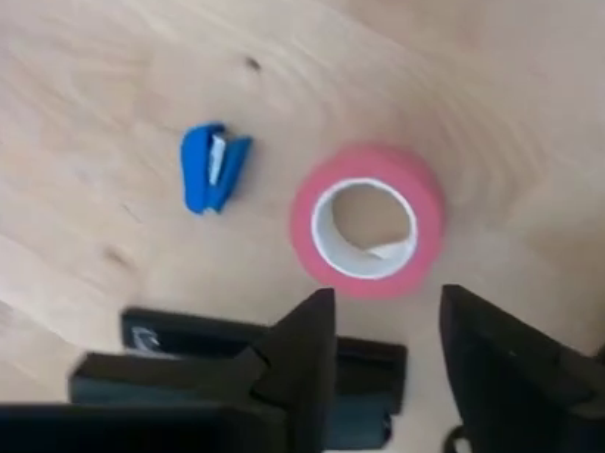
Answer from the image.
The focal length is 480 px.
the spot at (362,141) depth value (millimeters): 199
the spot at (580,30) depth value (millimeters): 160
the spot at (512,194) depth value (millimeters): 186
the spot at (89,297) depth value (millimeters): 281
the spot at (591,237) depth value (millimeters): 181
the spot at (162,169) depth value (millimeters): 237
